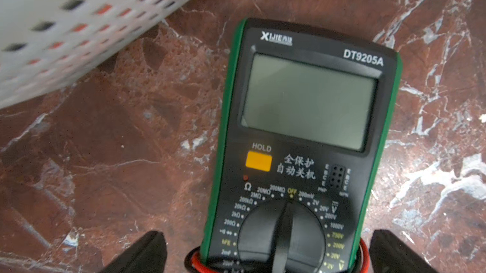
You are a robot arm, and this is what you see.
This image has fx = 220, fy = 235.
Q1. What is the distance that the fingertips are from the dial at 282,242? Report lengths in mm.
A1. 14 millimeters.

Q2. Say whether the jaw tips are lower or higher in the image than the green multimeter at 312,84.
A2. Lower.

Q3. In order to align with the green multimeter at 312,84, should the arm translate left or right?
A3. Right.

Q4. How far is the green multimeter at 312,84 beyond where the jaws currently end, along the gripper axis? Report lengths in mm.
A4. 41 millimeters.

